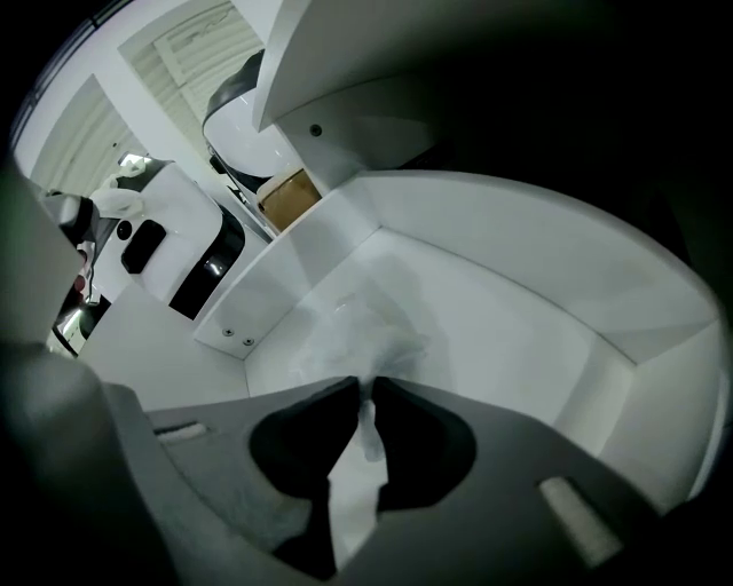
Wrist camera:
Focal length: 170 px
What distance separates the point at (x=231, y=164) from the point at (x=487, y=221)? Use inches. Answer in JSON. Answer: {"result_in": 31.5}
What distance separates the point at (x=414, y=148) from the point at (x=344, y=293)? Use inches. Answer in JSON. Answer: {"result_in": 10.9}
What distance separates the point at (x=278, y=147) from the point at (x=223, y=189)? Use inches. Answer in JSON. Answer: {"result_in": 21.4}
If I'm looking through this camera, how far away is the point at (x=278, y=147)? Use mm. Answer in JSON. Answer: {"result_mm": 413}
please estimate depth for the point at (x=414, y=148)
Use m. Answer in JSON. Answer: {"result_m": 0.244}
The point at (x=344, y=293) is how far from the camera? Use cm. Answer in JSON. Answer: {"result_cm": 21.6}
